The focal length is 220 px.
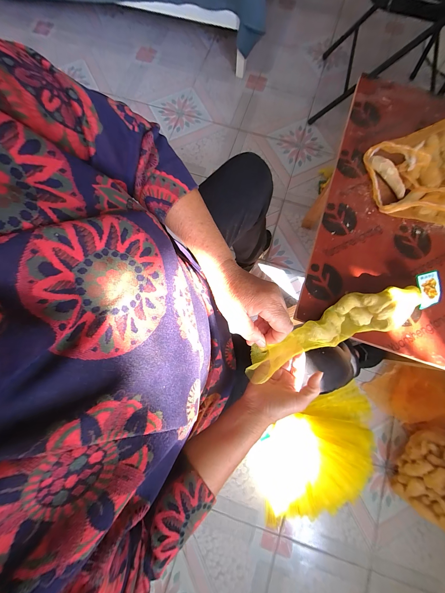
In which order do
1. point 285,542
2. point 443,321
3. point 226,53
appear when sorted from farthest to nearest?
point 226,53 > point 285,542 > point 443,321

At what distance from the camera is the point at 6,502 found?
0.11m

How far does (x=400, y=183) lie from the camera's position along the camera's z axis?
0.43 m

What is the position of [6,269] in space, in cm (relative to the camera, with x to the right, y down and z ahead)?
(-12.7, -1.6, 12.7)

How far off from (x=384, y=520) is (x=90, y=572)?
1076mm

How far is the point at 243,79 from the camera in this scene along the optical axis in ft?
3.75

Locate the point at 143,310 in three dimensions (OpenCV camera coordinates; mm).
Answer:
(-72, 13, 197)

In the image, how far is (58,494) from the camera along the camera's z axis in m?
0.13

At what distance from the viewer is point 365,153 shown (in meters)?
0.45

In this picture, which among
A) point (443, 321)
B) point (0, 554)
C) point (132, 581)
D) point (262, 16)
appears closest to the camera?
point (0, 554)

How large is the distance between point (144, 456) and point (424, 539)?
1193 millimetres

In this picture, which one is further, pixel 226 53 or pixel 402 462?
pixel 226 53

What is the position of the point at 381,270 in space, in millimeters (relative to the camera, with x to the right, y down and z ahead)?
(302, -49, 408)

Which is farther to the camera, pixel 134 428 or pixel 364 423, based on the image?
pixel 364 423

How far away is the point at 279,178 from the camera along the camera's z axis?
1.00 m

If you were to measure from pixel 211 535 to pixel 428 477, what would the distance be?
72.1 centimetres

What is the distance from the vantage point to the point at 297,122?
3.565ft

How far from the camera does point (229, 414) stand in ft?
1.05

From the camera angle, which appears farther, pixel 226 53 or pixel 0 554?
pixel 226 53

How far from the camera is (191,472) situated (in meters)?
0.27

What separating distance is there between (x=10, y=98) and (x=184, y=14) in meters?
1.42

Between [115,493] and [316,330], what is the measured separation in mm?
313

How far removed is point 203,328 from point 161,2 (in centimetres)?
153.1
